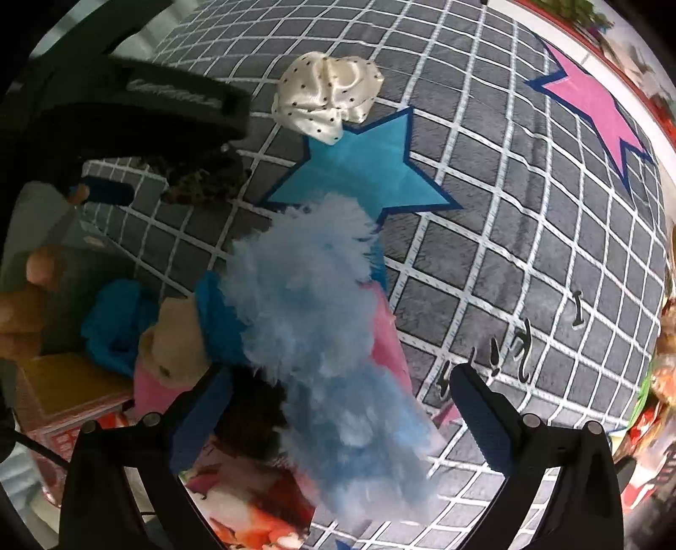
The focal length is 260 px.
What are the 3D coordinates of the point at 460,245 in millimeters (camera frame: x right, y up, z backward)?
(78, 29, -156)

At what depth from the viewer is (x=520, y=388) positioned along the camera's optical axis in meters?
0.148

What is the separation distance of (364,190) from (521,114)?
0.164 m

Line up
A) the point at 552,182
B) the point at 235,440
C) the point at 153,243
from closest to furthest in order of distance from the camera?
the point at 235,440
the point at 552,182
the point at 153,243

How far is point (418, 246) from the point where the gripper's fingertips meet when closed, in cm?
8.6

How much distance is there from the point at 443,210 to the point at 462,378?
111 mm

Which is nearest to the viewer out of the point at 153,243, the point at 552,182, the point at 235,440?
the point at 235,440

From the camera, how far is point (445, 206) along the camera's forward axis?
0.158 meters

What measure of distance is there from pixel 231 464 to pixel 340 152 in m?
0.227

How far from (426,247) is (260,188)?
0.124 metres

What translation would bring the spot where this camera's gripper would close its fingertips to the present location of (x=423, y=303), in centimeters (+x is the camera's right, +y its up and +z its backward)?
(5.1, 2.8, -3.0)

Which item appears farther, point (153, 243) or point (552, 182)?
point (153, 243)

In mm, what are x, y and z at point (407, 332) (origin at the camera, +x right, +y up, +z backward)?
(43, -27, -160)

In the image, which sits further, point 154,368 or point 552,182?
point 552,182

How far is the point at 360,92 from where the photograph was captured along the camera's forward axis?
0.127m

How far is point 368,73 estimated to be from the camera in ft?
0.409

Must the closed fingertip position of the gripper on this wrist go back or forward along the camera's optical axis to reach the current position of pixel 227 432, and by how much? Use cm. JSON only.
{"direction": "back", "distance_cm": 2.2}

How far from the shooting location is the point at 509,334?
0.493 ft

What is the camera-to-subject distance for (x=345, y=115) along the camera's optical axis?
0.160 meters

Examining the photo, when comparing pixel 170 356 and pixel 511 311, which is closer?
pixel 170 356

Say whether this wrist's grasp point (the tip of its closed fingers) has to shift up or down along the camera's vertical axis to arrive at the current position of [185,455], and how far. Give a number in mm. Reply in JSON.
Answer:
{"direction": "down", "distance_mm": 18}

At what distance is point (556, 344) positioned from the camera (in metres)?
0.144

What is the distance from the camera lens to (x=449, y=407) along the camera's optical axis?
155 mm

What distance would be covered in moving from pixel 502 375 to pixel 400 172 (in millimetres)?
158

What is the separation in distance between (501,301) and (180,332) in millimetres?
194

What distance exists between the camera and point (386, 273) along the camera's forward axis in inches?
6.42

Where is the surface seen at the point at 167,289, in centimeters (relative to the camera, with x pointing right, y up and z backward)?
(-14.6, 0.0, -18.5)
